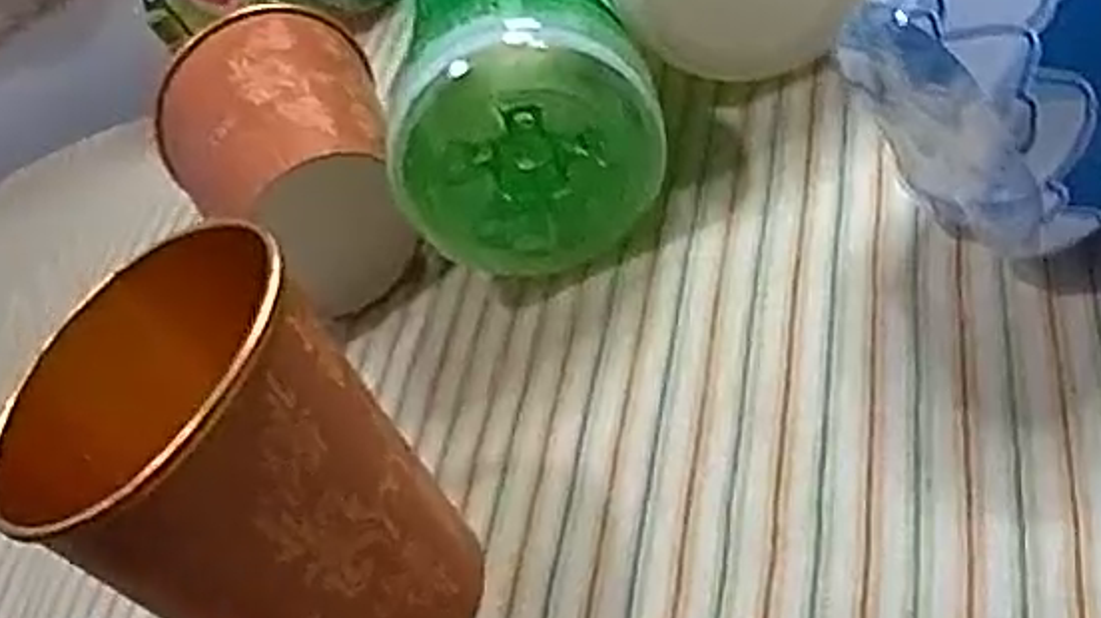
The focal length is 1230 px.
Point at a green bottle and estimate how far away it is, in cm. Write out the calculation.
Position in the image: (531, 148)
Edges: (387, 141), (630, 40)
Size in the image = √((630 - 387)² + (141 - 40)²) = 263 px
Actual size ≈ 6.0 cm
Depth = focal length · actual size / size in the image = 1230 · 6.0 / 263 = 28.1 cm
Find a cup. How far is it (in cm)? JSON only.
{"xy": [188, 437], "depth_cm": 18.2}
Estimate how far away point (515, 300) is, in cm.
30.4
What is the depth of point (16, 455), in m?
0.210
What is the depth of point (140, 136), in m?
0.507
